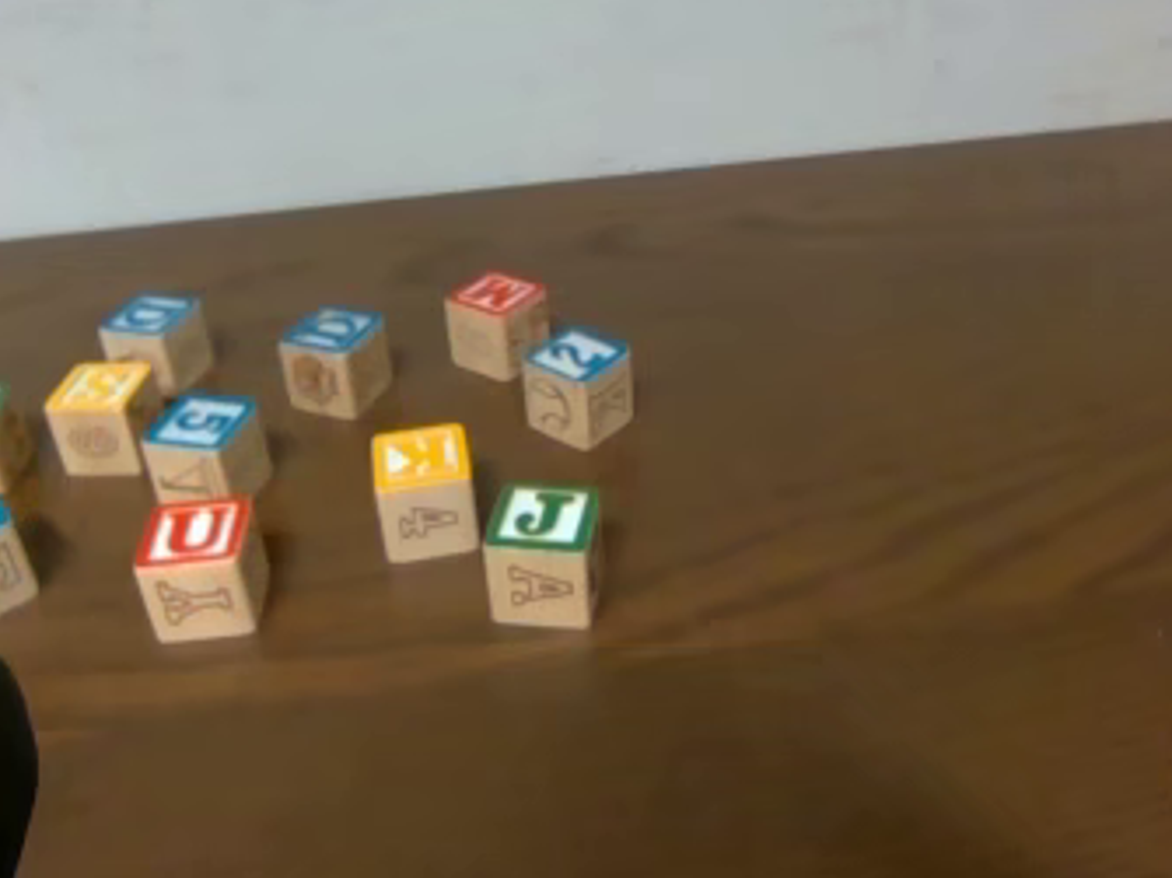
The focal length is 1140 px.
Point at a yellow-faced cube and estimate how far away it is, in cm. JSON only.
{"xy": [103, 400], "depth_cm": 39.9}
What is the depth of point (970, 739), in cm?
28.9
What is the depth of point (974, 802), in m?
0.27
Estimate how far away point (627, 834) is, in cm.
27.2
